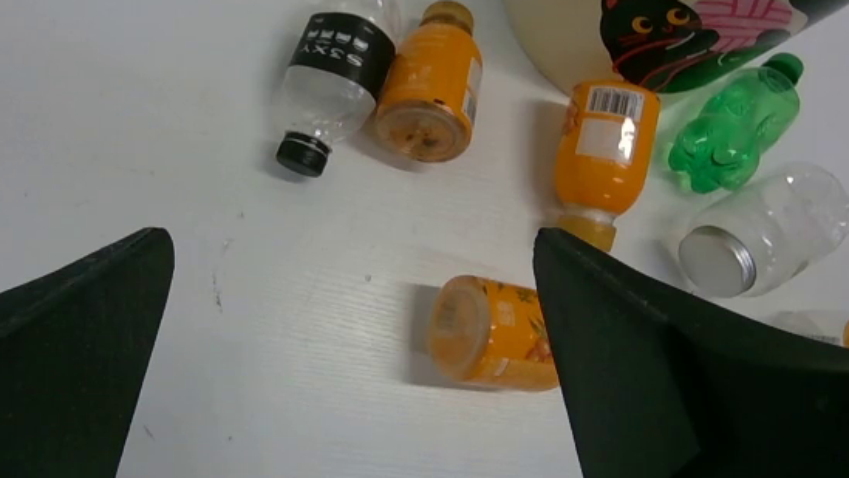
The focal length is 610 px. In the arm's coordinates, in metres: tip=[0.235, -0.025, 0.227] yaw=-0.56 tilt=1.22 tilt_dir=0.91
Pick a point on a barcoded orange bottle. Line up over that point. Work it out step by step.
Barcoded orange bottle: at (427, 104)
Spot straight below the gripper: (262, 319)
Offset right in the image ~ 0.087 m
Offset up in the image ~ 0.125 m
Image right, in the arm's axes = (cos(yaw), sin(yaw)) = (cos(-0.56), sin(-0.56)) = (0.847, -0.531)
Image up, in the arm's axes = (-sin(yaw), cos(yaw)) = (0.531, 0.847)
Move = offset right * image right + offset up * image up = 0.087 * (0.847, -0.531) + 0.125 * (0.531, 0.847) = (0.140, 0.060) m
Goal = tip + move = (0.235, -0.025) + (0.140, 0.060) = (0.375, 0.035) m
Distance to move = sqrt(0.140**2 + 0.060**2) = 0.152 m
Lined up before the move (within 0.02 m)? 0.152 >= 0.02, so no
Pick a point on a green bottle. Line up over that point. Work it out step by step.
Green bottle: at (719, 146)
Spot straight below the gripper: (262, 319)
Offset right in the image ~ 0.335 m
Offset up in the image ~ 0.131 m
Image right, in the arm's axes = (cos(yaw), sin(yaw)) = (cos(-0.56), sin(-0.56)) = (0.847, -0.531)
Image up, in the arm's axes = (-sin(yaw), cos(yaw)) = (0.531, 0.847)
Move = offset right * image right + offset up * image up = 0.335 * (0.847, -0.531) + 0.131 * (0.531, 0.847) = (0.353, -0.067) m
Goal = tip + move = (0.235, -0.025) + (0.353, -0.067) = (0.588, -0.092) m
Distance to move = sqrt(0.353**2 + (-0.067)**2) = 0.359 m
Lined up before the move (within 0.02 m)? 0.359 >= 0.02, so no
